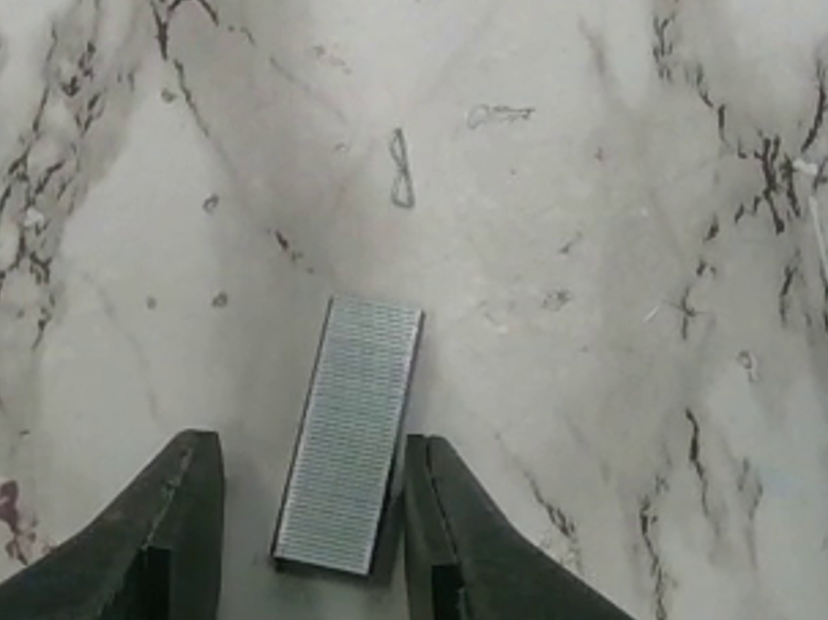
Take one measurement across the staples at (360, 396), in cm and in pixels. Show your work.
Real size ~ 3.7 cm
Edge pixels: (321, 570), (383, 301)
Size in pixels = sqrt((383 - 321)**2 + (570 - 301)**2) = 276 px
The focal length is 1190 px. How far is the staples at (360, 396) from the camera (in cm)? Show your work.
Distance = focal length * real size / size in pixels = 1190 * 3.7 / 276 = 16.0 cm
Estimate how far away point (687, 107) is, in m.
0.173
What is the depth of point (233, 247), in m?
0.166
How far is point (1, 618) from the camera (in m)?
0.087
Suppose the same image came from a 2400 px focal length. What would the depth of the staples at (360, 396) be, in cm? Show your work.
Distance = focal length * real size / size in pixels = 2400 * 3.7 / 276 = 32.2 cm
